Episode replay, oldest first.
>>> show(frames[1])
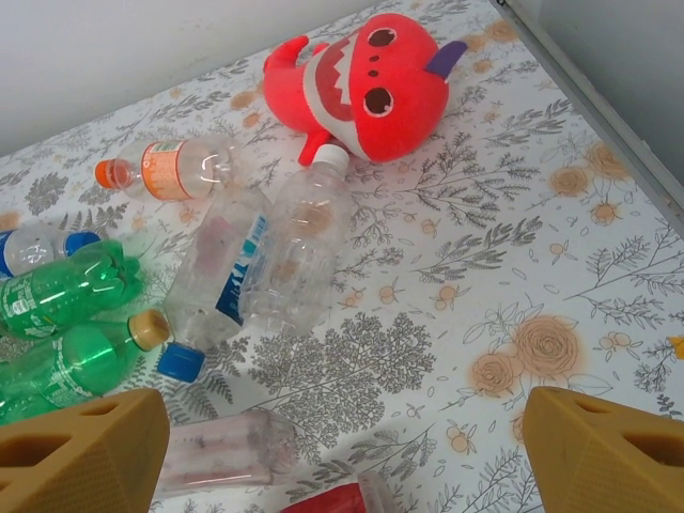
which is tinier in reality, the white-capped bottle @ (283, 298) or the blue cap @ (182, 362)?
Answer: blue cap
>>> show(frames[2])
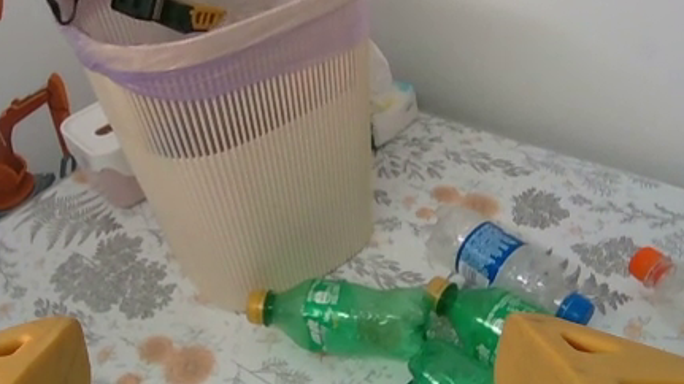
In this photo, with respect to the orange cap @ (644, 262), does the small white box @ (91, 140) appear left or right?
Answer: left
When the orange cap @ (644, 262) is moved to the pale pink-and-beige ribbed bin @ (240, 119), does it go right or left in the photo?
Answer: left
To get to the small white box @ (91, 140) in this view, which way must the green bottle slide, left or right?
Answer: left
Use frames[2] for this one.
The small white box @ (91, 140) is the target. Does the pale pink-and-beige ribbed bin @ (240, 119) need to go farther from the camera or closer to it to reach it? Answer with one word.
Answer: farther
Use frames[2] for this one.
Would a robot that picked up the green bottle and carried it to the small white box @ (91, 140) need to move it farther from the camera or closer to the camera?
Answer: farther
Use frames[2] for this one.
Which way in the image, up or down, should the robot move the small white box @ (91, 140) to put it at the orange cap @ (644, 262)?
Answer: down
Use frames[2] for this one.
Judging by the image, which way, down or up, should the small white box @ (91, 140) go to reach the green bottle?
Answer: down
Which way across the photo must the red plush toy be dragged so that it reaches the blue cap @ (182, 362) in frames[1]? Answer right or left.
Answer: left
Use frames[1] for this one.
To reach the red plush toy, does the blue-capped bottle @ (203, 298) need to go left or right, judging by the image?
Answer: right
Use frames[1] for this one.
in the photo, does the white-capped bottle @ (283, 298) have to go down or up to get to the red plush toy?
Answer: up
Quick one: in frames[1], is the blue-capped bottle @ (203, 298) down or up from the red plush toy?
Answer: down
